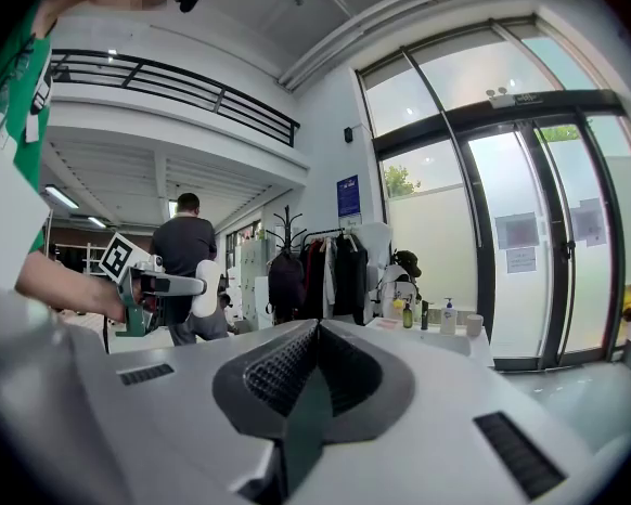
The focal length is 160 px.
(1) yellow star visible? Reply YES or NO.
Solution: NO
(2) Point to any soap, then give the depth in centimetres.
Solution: [210, 276], 25 centimetres
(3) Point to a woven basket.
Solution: I can't tell, because I don't see any woven basket.
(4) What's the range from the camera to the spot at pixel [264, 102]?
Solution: 220 centimetres
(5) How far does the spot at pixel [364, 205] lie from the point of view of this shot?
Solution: 166 centimetres
